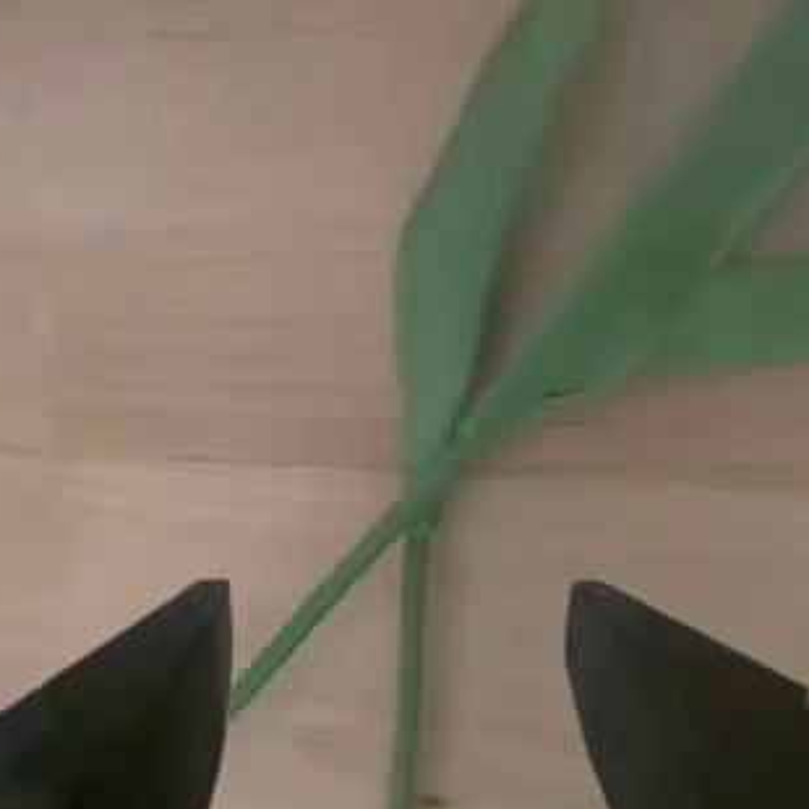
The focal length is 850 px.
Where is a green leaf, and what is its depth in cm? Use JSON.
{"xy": [465, 220], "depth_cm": 14.8}
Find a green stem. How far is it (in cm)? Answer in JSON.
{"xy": [418, 544], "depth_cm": 15.9}
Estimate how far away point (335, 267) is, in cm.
15.8
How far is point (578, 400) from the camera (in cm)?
14.5
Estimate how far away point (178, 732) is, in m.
0.076
